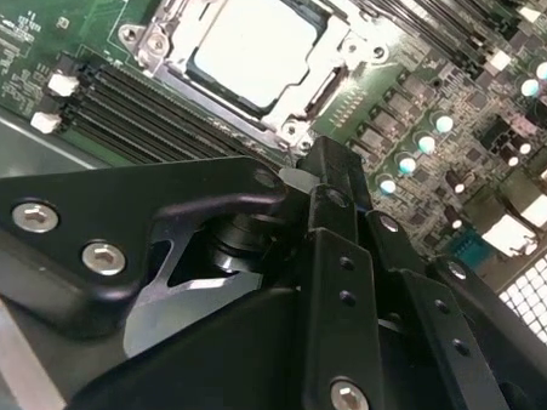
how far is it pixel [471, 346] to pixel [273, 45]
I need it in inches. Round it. Approximately 6 in
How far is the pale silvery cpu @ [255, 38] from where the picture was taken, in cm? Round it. Approximately 20 cm
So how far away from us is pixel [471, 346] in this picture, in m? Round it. Approximately 0.08 m
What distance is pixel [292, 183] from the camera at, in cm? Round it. Approximately 13 cm
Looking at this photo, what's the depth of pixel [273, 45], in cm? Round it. Approximately 21 cm
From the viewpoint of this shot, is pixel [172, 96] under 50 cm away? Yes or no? Yes
